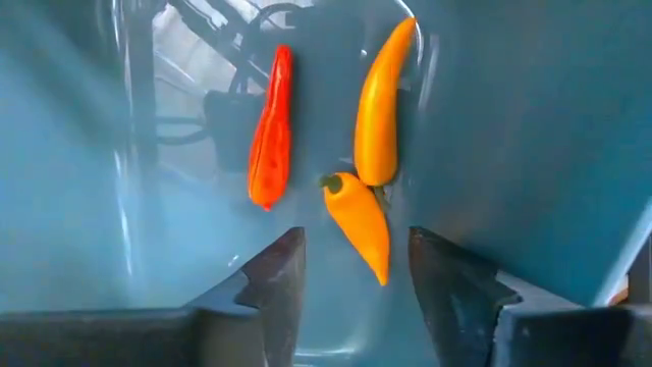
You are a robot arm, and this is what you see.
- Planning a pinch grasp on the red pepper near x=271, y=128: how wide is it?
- 0.5 in.
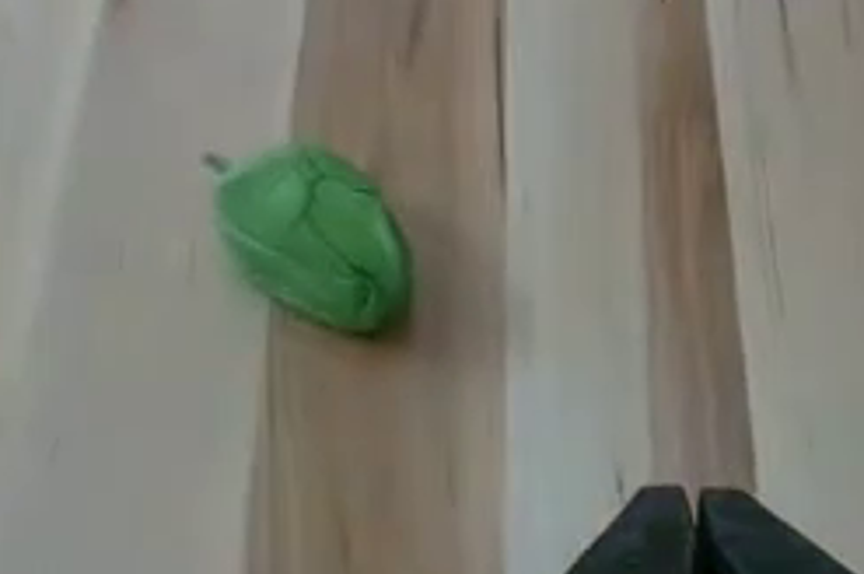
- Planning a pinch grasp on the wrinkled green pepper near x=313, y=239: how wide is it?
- 1.2 in.
